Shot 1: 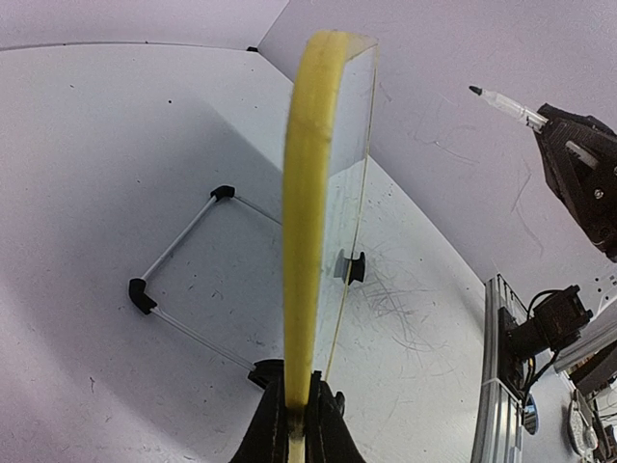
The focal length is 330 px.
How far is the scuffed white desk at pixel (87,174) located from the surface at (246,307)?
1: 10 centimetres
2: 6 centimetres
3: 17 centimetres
3: 17 centimetres
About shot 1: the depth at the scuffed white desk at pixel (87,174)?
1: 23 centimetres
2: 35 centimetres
1: 23 centimetres
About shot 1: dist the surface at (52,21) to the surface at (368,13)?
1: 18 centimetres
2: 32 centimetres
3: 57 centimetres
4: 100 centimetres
3: 57 centimetres
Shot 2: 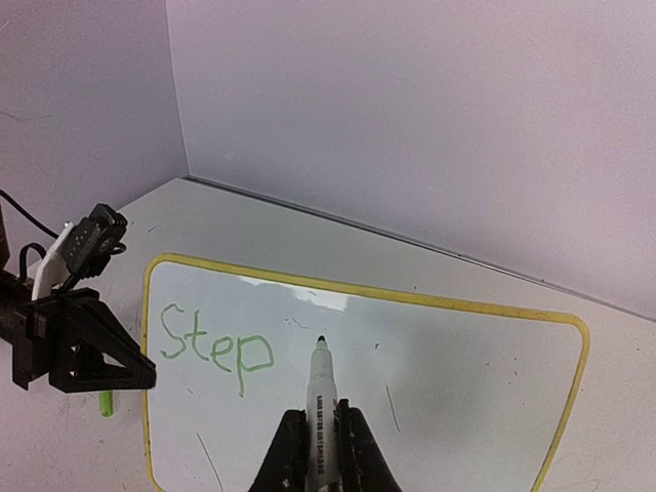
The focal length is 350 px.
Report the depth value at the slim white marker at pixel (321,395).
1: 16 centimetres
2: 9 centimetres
2: 9 centimetres
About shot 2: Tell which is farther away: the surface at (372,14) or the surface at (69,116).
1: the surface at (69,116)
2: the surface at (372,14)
1: the surface at (69,116)
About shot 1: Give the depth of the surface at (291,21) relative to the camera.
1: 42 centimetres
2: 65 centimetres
2: 65 centimetres
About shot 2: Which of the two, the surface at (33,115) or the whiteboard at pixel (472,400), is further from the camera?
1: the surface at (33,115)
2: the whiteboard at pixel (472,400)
1: the surface at (33,115)
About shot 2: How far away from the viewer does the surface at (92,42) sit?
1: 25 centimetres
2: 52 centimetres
2: 52 centimetres
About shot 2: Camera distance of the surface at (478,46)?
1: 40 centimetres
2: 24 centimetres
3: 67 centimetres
1: 40 centimetres
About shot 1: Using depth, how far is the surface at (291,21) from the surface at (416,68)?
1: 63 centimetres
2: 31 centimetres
2: 31 centimetres
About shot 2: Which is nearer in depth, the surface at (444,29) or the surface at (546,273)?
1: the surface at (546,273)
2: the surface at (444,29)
2: the surface at (444,29)
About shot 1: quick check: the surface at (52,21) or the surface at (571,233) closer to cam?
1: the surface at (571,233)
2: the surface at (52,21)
2: the surface at (52,21)
